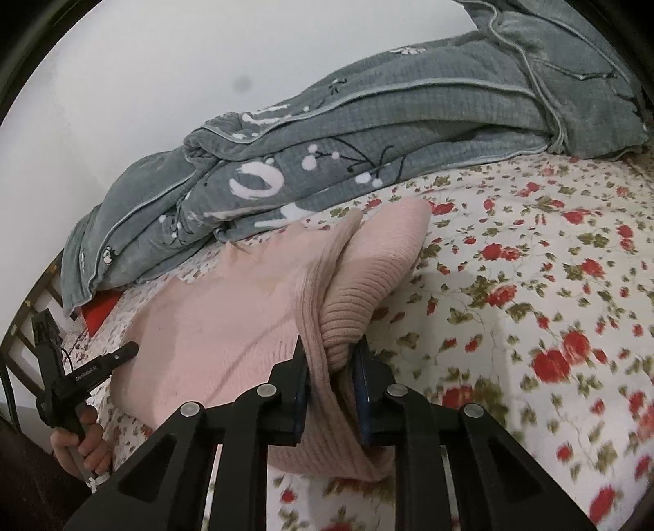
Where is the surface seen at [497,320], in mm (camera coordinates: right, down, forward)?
(98, 25, 125)

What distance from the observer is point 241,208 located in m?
0.386

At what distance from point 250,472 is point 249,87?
776 mm

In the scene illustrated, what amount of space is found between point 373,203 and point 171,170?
467 mm

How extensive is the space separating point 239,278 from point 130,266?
50.5 cm

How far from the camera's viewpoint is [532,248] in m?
0.147

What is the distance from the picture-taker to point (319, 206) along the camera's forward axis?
35.7cm

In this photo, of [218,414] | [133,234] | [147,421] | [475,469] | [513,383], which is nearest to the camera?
[475,469]

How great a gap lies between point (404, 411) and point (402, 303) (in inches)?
4.47

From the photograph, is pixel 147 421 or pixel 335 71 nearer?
pixel 147 421

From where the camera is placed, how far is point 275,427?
0.065m

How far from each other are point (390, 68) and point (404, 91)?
8.5 centimetres

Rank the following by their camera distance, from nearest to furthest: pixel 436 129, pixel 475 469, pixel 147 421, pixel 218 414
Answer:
pixel 475 469 → pixel 218 414 → pixel 147 421 → pixel 436 129

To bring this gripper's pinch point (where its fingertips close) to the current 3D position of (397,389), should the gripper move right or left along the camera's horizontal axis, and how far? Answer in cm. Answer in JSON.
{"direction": "right", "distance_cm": 2.1}

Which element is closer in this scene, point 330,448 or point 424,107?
point 330,448

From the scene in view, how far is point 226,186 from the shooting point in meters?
0.370

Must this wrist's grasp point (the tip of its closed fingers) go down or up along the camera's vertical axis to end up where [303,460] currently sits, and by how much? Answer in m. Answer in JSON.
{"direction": "down", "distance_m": 0.039}

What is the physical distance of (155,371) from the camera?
0.576ft

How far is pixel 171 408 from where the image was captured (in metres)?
0.150

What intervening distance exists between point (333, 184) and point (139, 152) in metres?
0.874

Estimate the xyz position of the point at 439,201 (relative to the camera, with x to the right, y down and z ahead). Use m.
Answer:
(0.116, -0.082, 0.248)

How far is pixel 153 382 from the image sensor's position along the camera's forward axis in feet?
0.551

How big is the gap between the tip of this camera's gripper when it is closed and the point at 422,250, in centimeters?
12.3

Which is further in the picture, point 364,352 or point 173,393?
point 173,393

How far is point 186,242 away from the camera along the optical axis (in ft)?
1.567

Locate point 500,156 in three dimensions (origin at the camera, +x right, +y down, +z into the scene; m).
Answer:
(0.226, -0.163, 0.253)

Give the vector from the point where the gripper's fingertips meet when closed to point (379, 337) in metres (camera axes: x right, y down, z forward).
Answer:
(0.030, 0.003, 0.033)
